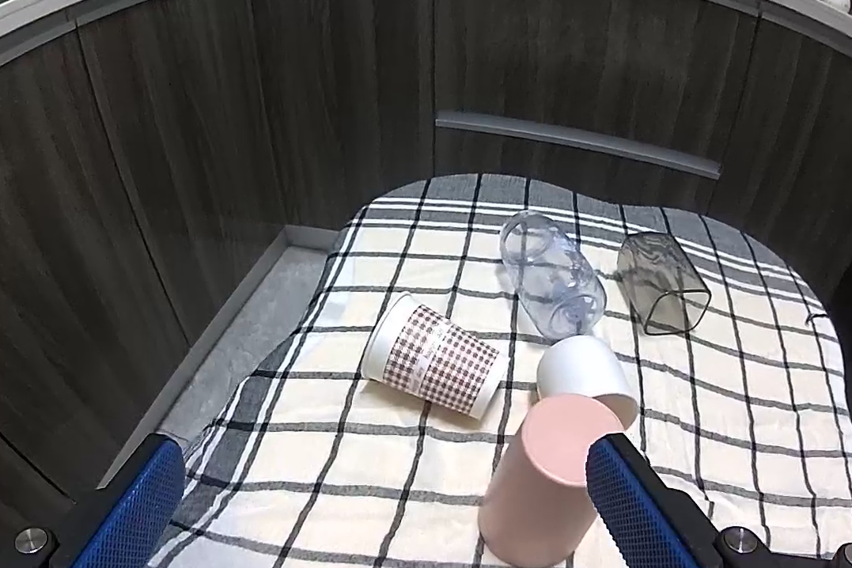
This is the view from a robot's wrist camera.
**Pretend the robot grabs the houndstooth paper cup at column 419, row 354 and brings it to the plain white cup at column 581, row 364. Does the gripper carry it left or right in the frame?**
right

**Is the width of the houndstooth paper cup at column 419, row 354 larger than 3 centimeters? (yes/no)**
yes

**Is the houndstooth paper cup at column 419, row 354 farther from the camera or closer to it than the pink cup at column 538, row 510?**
farther

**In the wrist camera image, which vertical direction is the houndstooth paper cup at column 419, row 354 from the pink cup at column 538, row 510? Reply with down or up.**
up

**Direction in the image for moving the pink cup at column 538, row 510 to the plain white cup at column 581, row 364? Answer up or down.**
up

